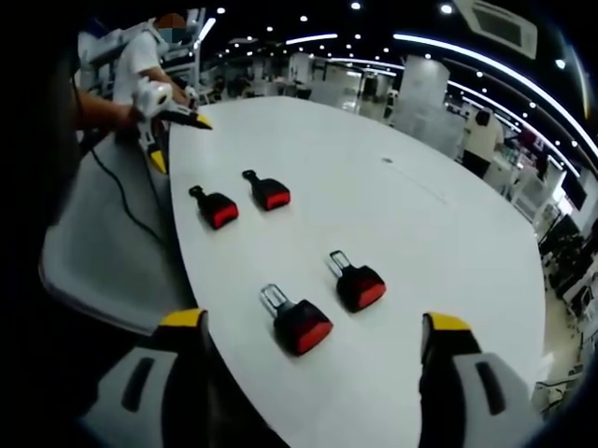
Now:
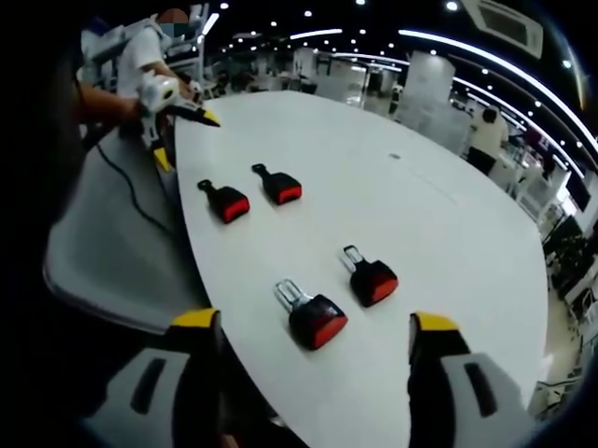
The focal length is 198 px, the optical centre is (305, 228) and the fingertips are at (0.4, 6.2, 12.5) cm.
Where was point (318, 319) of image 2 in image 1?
[302, 324]
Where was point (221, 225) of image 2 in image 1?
[211, 231]
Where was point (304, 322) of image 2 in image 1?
[289, 327]
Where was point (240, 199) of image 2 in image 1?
[229, 205]
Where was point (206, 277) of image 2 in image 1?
[195, 282]
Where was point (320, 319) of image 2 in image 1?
[305, 324]
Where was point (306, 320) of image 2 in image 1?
[291, 325]
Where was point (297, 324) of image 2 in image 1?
[282, 329]
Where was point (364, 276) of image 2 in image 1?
[351, 281]
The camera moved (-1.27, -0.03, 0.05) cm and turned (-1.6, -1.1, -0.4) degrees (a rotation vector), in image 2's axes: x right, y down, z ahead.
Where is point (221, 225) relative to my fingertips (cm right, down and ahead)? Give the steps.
Same point in image 1: (211, 231)
Lens distortion: small
With the camera's turn undone = (211, 231) rotated by (1.6, 1.1, 0.4) degrees = (216, 225)
Parallax in x = 216 - 221 = -5 px, too small to triangulate
Estimated depth ~ 29.4 cm
Right of the camera ~ -13.2 cm
Down from the camera ~ -0.5 cm
Offset = (right, down, depth) - fingertips = (-13.2, -0.5, 29.4) - (0.4, 6.2, 12.5) = (-13.6, -6.7, 16.9) cm
If I closed now, would that point be between the fingertips? no
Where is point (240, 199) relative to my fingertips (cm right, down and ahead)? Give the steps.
Same point in image 1: (229, 205)
Lens distortion: small
With the camera's turn undone = (229, 205) rotated by (1.6, 1.1, 0.4) degrees = (233, 199)
Parallax in x = 233 - 240 = -7 px, too small to triangulate
Estimated depth ~ 29.7 cm
Right of the camera ~ -10.2 cm
Down from the camera ~ -4.6 cm
Offset = (right, down, depth) - fingertips = (-10.2, -4.6, 29.7) - (0.4, 6.2, 12.5) = (-10.6, -10.8, 17.2) cm
If I closed now, would that point be between the fingertips? no
